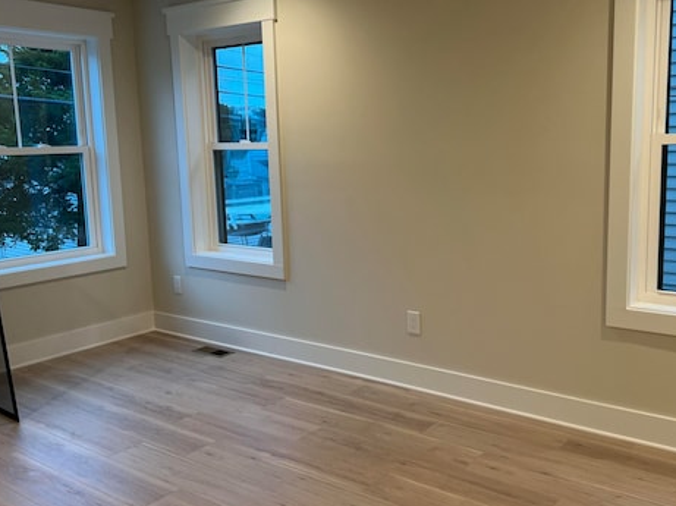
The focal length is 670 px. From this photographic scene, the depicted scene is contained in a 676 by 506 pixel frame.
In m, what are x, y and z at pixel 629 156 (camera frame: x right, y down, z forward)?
(1.25, -0.42, 2.80)

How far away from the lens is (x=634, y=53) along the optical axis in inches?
108

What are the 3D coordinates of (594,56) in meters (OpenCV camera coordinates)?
(1.12, -0.86, 2.85)

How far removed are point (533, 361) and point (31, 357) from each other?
122 inches

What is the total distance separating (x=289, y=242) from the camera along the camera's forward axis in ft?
13.6

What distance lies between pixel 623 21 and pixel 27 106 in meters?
3.56

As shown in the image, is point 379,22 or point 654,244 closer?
point 654,244

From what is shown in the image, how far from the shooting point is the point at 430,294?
355 cm

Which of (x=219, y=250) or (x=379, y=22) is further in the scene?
(x=219, y=250)

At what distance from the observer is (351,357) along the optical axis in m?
3.95

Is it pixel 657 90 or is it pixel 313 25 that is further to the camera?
pixel 313 25

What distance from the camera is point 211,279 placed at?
15.1 feet

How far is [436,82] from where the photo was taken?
3341 millimetres

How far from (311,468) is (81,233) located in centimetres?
271

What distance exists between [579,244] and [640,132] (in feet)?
1.81

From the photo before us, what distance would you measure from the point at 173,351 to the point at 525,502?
2710 mm

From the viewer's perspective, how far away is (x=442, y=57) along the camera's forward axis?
330 cm

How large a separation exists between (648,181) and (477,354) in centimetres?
120

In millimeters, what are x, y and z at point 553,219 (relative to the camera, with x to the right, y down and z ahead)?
(1005, -157, 3066)

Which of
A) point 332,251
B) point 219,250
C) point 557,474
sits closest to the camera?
point 557,474

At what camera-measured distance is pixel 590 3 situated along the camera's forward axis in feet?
9.30

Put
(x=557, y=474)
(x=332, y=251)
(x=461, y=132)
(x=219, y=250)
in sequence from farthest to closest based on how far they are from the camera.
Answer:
(x=219, y=250), (x=332, y=251), (x=461, y=132), (x=557, y=474)

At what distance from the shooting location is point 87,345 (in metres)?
4.64
